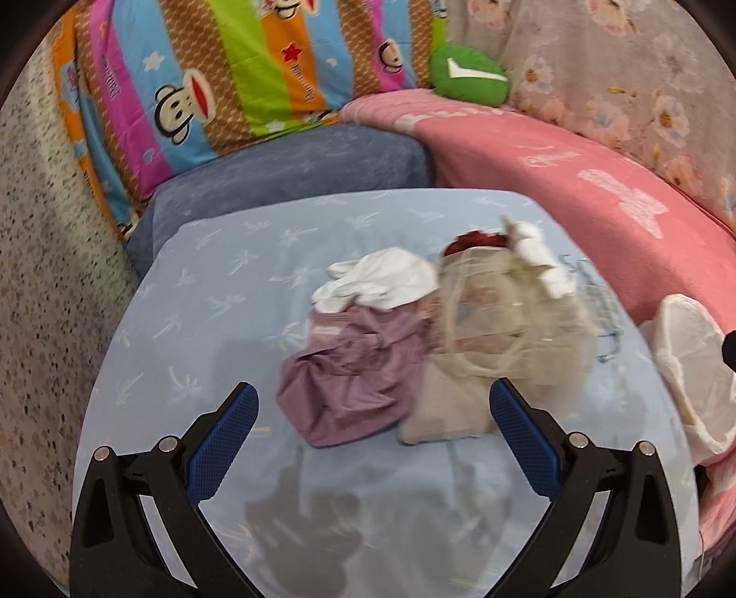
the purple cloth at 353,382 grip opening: 96 mm
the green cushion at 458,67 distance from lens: 836 mm
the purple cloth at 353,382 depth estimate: 182 mm
